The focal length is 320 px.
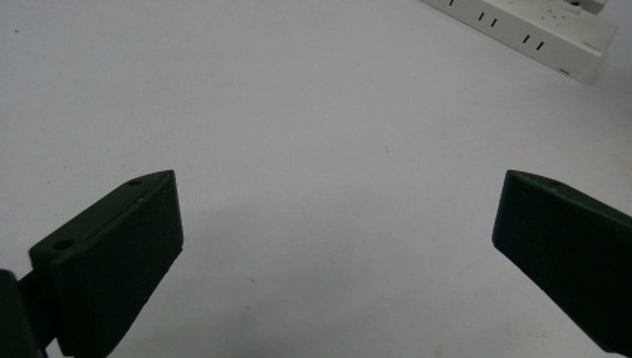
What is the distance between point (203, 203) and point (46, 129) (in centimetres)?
8.6

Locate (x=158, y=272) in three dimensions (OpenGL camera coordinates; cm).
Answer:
(-3.9, -2.3, -8.0)

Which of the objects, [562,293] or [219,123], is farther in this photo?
[219,123]

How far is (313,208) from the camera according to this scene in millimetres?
154

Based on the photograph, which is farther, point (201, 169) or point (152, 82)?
point (152, 82)

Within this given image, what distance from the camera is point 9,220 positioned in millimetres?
127

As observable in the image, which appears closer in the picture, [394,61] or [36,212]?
[36,212]

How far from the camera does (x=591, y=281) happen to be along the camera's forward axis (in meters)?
0.068

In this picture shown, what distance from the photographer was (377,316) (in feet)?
0.427

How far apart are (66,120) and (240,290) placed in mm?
123

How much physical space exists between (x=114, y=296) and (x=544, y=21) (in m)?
0.354

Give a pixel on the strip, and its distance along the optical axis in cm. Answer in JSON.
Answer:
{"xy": [537, 35], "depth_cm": 27.2}

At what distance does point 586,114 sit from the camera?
245 millimetres

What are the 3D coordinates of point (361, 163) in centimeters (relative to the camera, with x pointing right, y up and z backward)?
(2.5, 0.9, -17.6)

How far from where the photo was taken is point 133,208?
69 millimetres

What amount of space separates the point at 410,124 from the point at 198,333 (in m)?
0.160

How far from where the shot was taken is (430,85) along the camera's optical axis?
9.03 inches

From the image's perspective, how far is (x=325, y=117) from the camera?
192 mm
